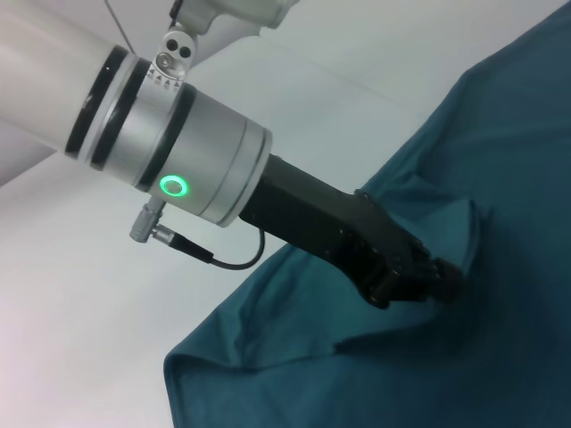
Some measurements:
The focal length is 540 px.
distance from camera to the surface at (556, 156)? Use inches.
18.7 in.
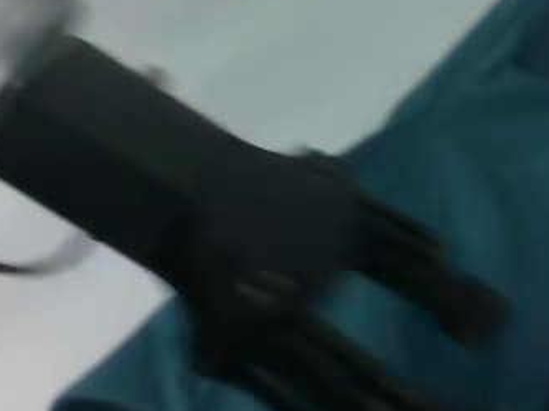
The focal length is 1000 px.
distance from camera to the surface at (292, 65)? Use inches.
22.4 in.
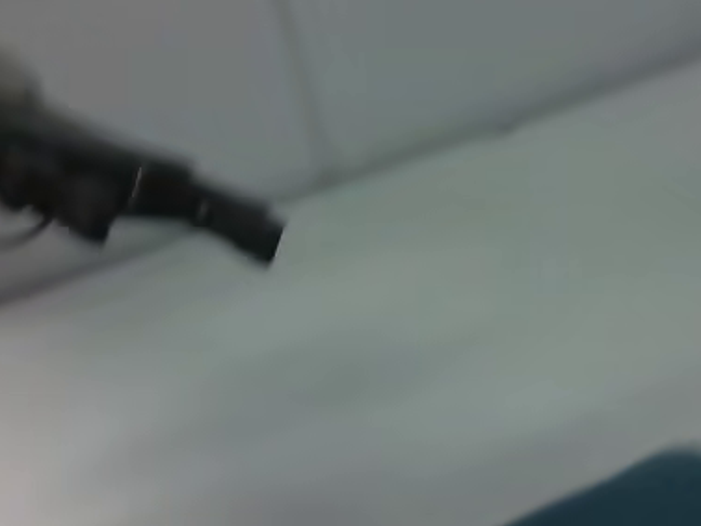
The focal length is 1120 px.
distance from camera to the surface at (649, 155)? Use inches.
32.1 in.
